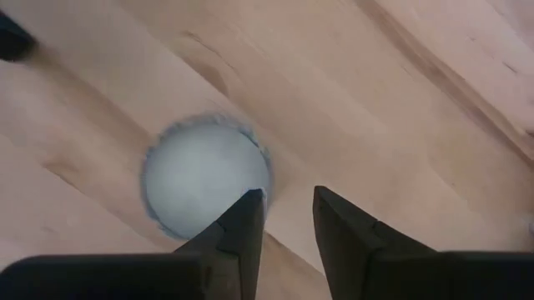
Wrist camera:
Question: In which lateral direction, left or right, does the white round candle sit relative to the gripper?
Answer: left

Question: How far does the hand have to reach forward to get level with the white round candle? (in inches) Just the number.
Answer: 1.6

